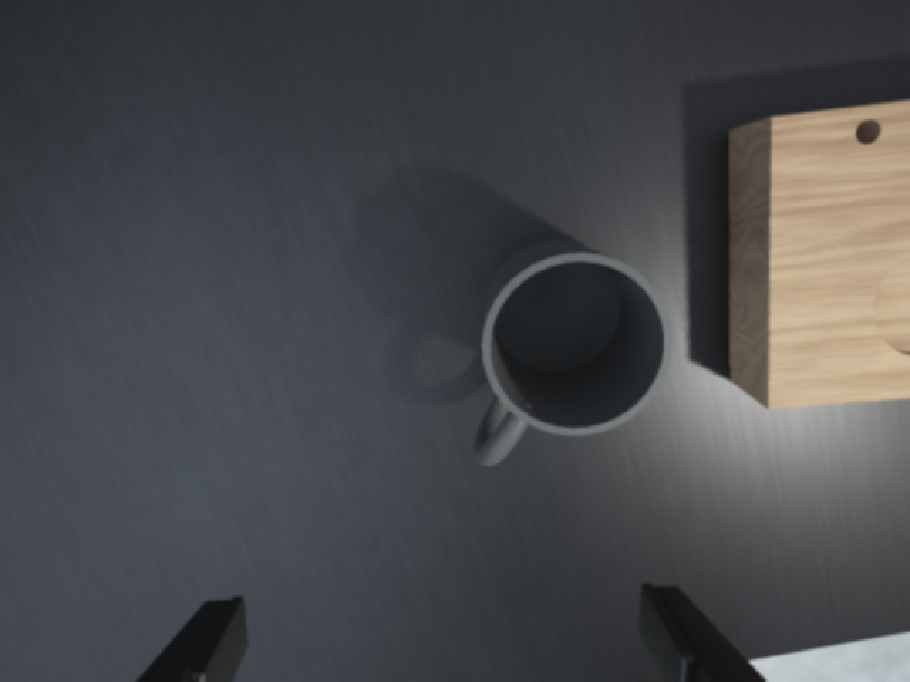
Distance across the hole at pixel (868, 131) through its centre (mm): 9
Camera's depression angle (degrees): 76
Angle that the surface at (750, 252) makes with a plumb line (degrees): 0
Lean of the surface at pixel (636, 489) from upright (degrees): 90
